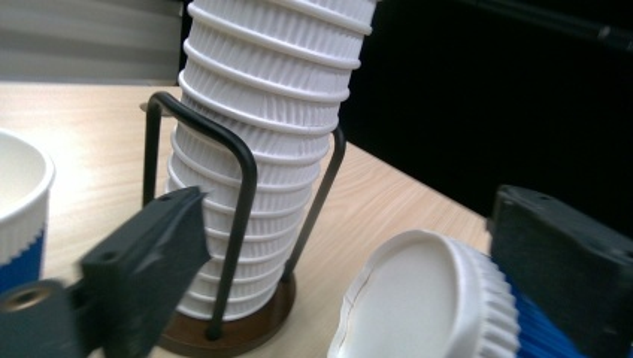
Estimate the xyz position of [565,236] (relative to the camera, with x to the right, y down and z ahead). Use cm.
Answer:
(5.2, 1.2, 6.7)

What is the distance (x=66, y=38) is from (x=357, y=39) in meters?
1.694

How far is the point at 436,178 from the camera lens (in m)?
1.171

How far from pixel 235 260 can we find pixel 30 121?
30.6 centimetres

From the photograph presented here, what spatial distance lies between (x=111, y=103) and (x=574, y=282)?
47.3 cm

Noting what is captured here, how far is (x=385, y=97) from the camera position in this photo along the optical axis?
1.204 meters

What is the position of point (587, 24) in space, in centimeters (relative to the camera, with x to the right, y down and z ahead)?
(73.8, -42.3, 87.9)

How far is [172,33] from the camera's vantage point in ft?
5.609

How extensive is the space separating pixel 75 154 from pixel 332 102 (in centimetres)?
27.2

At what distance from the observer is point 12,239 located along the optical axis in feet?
0.369

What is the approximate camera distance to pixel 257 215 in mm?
151

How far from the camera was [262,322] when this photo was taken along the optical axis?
0.632 feet

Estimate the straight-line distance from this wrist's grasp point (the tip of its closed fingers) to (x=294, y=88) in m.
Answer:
0.048

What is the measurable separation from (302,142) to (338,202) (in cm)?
23.7

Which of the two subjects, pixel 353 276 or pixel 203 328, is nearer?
pixel 203 328

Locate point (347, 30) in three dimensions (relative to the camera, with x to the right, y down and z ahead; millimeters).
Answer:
(12, -58, 126)

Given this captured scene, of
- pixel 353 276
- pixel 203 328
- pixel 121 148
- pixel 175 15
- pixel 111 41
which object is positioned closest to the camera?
pixel 203 328

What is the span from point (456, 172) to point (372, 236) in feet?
2.982

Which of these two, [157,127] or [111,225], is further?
[111,225]

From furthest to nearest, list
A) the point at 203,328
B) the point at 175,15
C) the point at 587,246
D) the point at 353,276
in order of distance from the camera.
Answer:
the point at 175,15 → the point at 353,276 → the point at 203,328 → the point at 587,246

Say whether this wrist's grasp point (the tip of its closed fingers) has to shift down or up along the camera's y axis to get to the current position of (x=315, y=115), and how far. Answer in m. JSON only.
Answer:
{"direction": "up", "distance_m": 0.035}

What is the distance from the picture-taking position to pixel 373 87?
121.7 centimetres

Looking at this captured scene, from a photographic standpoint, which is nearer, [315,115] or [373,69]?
[315,115]

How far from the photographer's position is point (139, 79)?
168.7 centimetres

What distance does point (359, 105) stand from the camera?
1.265 metres

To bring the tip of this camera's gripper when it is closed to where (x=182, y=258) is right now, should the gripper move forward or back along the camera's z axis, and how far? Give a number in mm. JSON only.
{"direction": "back", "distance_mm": 38}

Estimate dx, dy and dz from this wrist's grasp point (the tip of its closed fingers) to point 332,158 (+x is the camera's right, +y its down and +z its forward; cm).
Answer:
(-0.1, -1.9, 7.4)
